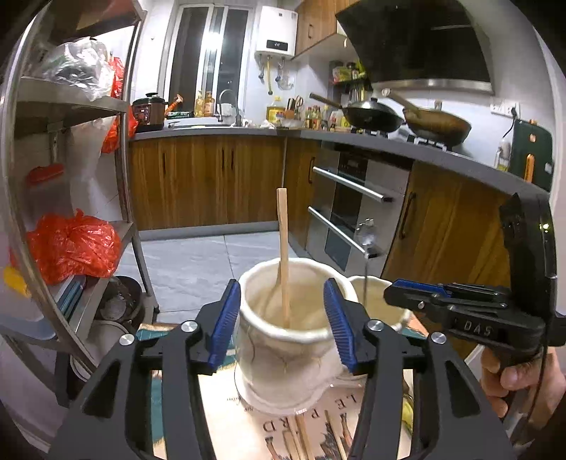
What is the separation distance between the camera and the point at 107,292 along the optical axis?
0.673 meters

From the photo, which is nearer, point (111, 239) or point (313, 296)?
point (313, 296)

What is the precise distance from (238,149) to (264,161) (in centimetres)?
20.1

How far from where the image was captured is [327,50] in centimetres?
122.5

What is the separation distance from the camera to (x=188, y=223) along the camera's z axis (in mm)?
1473

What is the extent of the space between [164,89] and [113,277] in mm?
1732

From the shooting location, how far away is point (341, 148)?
88.2 centimetres

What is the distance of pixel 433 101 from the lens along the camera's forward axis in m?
0.831

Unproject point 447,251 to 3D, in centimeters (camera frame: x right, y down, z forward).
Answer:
(43.4, 4.9, 44.7)

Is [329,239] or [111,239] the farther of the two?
[329,239]

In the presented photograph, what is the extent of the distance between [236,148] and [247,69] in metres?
0.949

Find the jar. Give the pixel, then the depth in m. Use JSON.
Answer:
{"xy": [283, 354], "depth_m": 0.121}

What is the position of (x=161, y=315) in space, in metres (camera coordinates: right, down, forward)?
(-0.557, 0.386, 0.855)

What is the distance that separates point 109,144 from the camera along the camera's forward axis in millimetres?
833

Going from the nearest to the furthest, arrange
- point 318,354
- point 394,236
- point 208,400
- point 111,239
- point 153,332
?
1. point 318,354
2. point 208,400
3. point 153,332
4. point 111,239
5. point 394,236

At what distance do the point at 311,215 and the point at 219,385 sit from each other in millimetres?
1068

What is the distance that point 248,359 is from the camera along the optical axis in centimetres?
13.6

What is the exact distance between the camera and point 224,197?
4.874 ft

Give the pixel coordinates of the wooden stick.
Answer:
(283, 254)
